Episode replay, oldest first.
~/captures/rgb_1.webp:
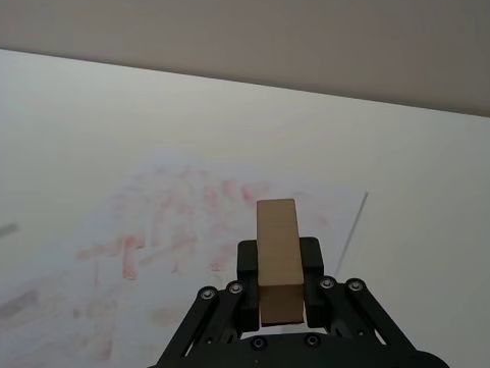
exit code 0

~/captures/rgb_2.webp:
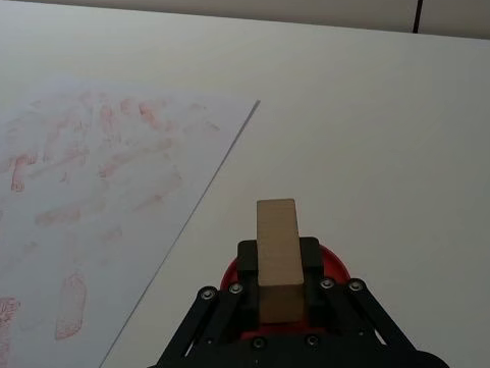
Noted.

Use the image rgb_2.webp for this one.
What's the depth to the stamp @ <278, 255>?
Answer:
approximately 16.6 cm
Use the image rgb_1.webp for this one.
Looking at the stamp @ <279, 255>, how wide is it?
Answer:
approximately 1.8 cm
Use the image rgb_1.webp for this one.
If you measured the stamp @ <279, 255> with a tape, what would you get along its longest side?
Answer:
approximately 5.3 cm
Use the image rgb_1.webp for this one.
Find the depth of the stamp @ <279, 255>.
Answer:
approximately 16.6 cm
